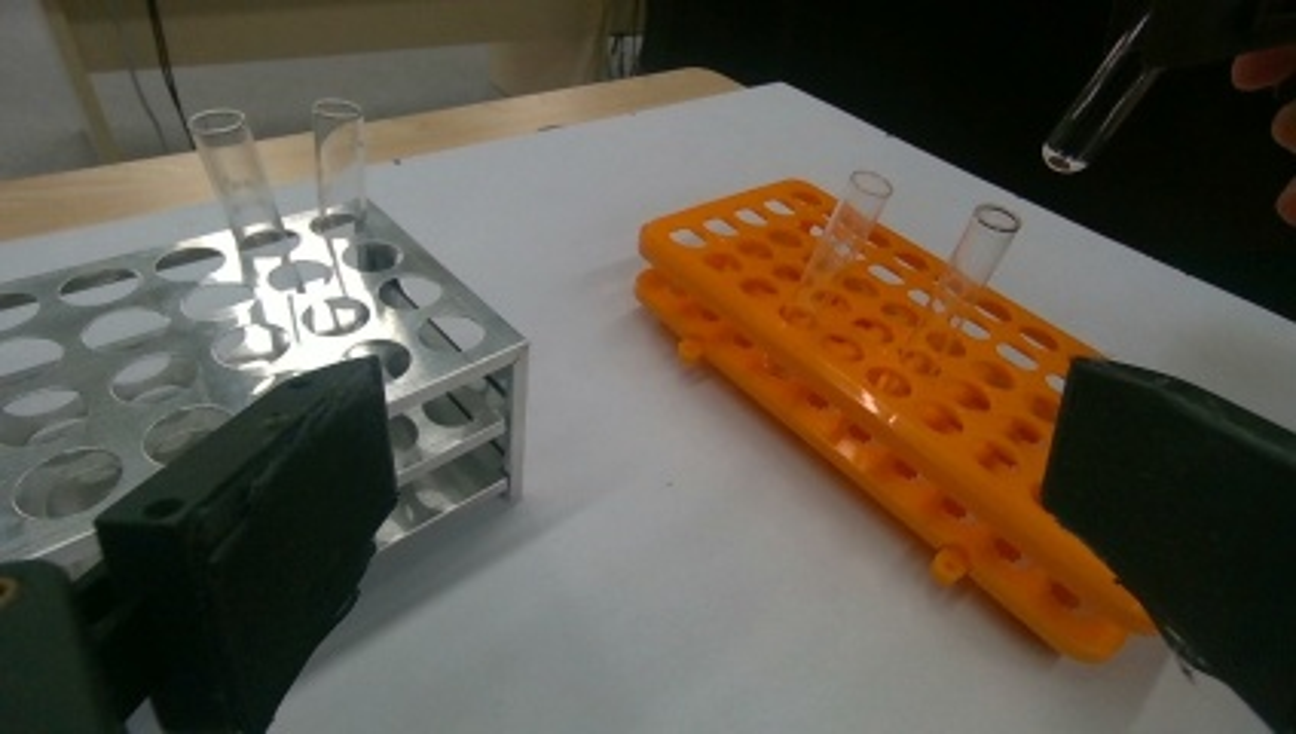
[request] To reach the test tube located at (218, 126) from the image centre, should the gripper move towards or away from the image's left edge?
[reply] towards
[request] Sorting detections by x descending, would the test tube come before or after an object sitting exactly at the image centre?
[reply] after
